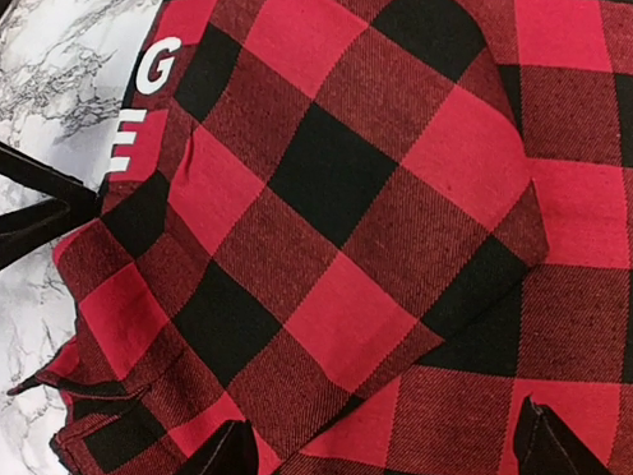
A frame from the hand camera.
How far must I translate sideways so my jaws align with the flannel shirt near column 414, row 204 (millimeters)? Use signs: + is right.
13
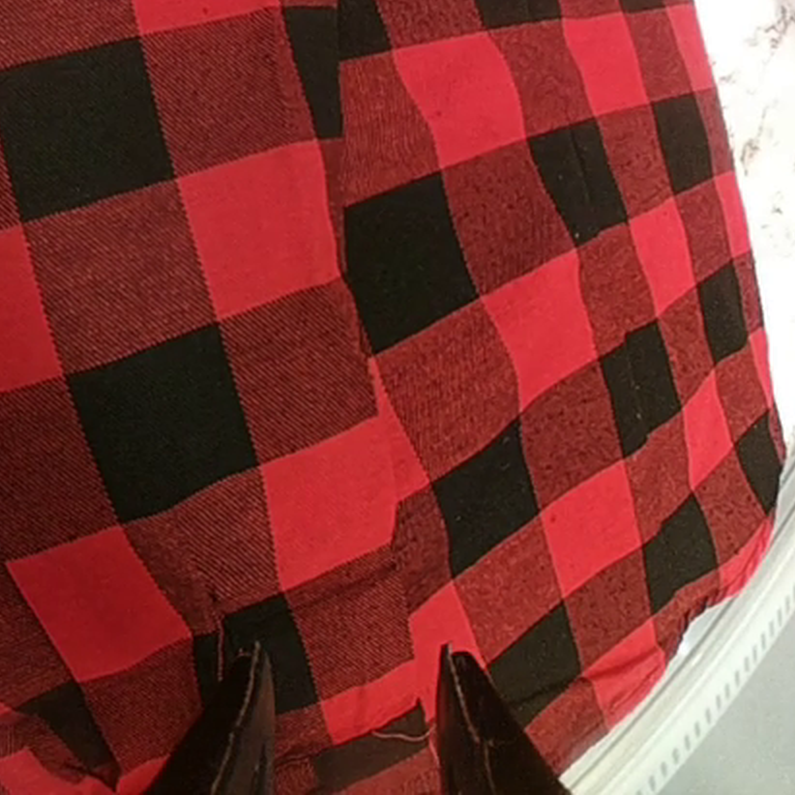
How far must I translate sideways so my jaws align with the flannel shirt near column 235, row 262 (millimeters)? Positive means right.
-28
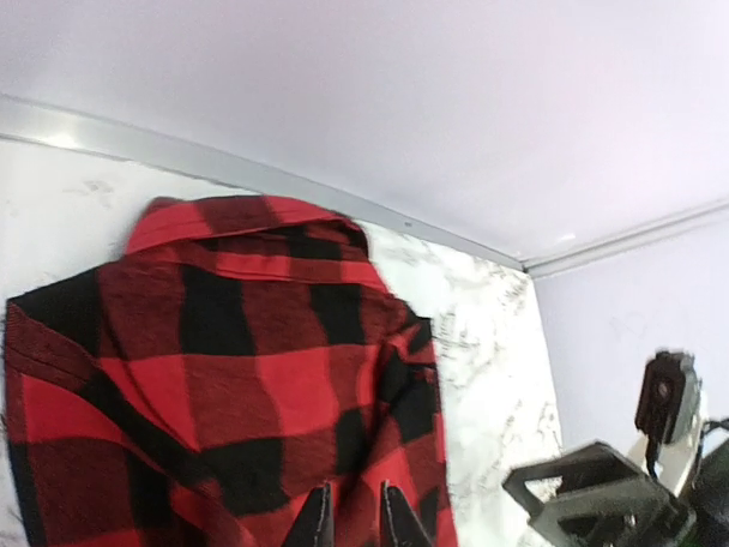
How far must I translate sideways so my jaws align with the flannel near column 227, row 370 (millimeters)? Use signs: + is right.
-54
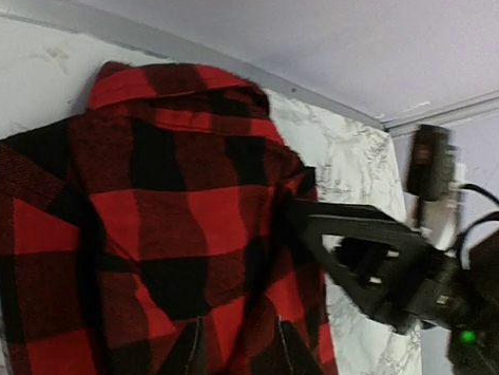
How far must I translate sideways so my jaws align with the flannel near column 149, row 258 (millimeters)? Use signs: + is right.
-45
